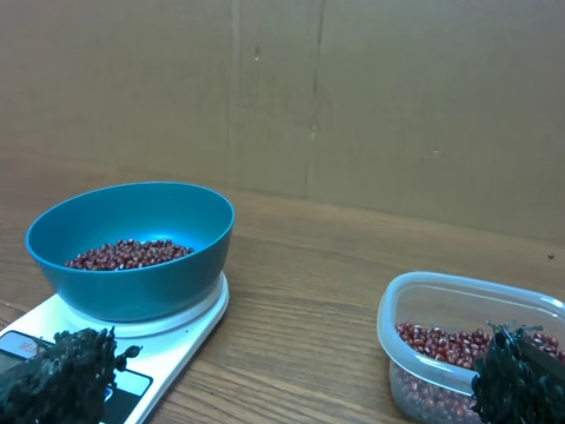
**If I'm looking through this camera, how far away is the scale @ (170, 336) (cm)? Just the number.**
31.9

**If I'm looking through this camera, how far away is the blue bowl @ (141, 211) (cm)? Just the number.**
40.8

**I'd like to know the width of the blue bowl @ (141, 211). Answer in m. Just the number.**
0.153

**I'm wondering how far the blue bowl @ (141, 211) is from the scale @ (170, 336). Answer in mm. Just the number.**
150

